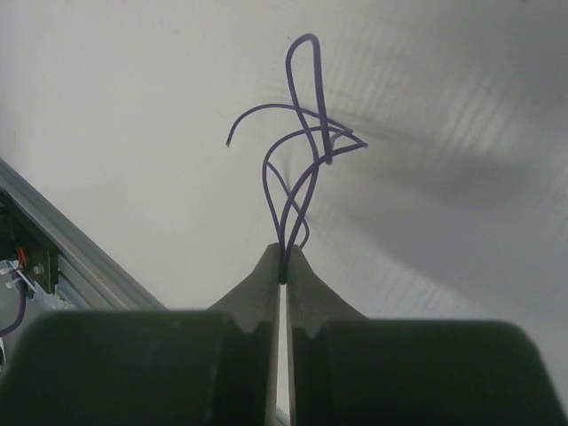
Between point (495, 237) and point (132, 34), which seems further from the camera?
point (132, 34)

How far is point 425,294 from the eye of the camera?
16.5cm

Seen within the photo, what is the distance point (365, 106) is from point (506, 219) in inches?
3.07

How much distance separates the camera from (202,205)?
0.239 m

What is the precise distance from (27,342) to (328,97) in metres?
0.163

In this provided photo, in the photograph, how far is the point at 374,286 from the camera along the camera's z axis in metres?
0.180

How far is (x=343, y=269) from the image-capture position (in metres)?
0.188

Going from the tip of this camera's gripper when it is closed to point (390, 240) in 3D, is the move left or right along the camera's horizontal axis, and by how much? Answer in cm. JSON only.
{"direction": "right", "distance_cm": 5.3}

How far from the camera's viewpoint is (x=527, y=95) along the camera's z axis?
128 millimetres

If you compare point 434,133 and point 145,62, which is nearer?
point 434,133

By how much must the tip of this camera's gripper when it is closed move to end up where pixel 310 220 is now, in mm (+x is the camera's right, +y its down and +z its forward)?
(15, -16, 43)

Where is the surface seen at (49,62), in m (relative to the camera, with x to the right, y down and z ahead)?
(-0.216, -0.142, 0.313)

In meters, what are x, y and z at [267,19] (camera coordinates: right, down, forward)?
(-0.009, -0.104, 0.181)

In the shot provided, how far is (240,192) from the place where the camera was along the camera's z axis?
8.53 inches

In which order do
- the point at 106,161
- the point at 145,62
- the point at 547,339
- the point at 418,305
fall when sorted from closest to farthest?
the point at 547,339 → the point at 418,305 → the point at 145,62 → the point at 106,161

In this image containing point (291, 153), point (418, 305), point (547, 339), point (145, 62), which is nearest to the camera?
point (547, 339)

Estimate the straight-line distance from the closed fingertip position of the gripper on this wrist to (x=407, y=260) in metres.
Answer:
0.063

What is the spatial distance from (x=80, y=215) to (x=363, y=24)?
1.045 ft

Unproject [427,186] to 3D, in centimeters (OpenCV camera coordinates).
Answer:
(6.4, -1.4, 15.5)

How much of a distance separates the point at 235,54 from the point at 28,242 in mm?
375

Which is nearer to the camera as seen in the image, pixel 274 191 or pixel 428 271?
pixel 428 271

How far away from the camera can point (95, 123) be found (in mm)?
292

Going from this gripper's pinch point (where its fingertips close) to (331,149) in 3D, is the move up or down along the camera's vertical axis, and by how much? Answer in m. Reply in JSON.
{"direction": "up", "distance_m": 0.052}

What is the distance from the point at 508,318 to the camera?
147 millimetres

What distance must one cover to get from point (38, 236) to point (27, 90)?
0.162 metres

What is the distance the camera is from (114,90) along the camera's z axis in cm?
26.6

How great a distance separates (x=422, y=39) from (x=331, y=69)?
0.139 feet
